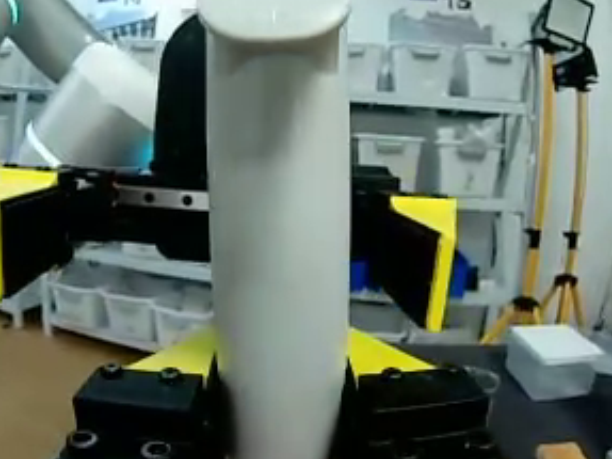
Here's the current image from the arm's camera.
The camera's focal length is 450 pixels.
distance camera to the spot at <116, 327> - 6.9 feet
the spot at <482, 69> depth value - 5.7 feet
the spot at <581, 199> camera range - 6.0 feet
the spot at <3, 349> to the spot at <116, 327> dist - 2.1 feet
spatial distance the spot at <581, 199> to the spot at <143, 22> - 8.7 feet
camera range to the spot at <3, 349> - 6.2 feet
